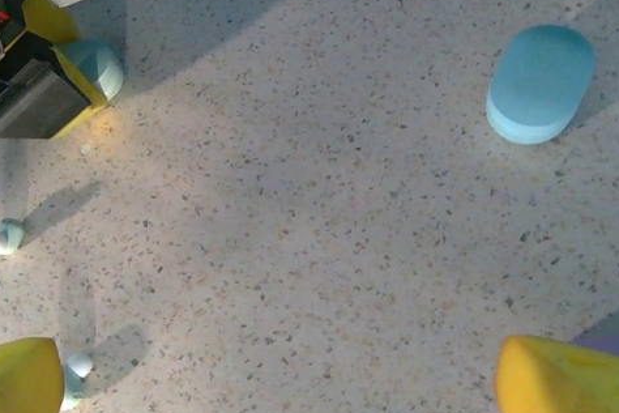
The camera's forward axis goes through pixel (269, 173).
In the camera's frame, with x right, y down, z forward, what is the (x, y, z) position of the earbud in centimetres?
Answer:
[-15.3, 3.7, 29.3]
